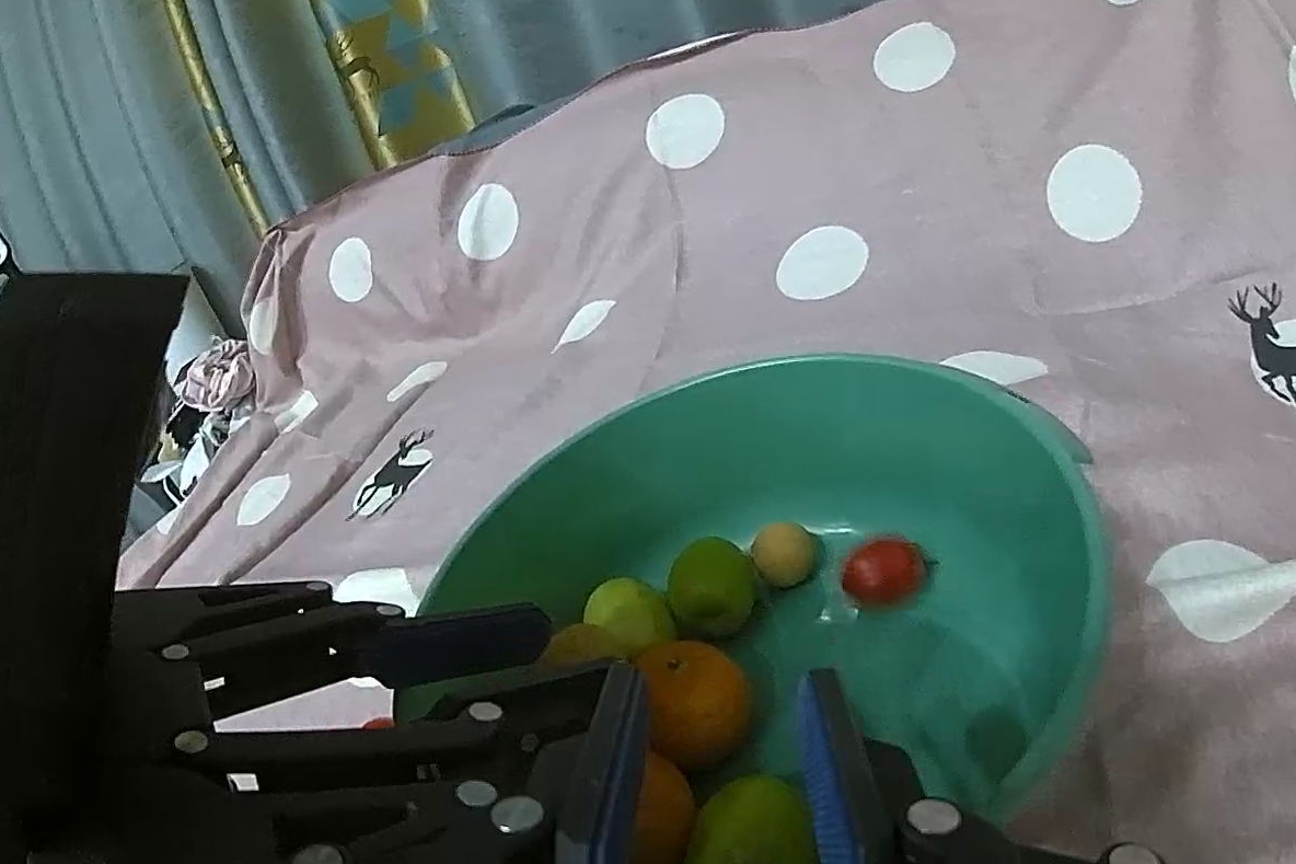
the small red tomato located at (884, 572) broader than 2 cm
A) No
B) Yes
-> B) Yes
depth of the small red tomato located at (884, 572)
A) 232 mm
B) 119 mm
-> A) 232 mm
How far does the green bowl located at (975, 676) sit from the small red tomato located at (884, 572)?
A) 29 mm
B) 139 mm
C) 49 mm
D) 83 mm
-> C) 49 mm
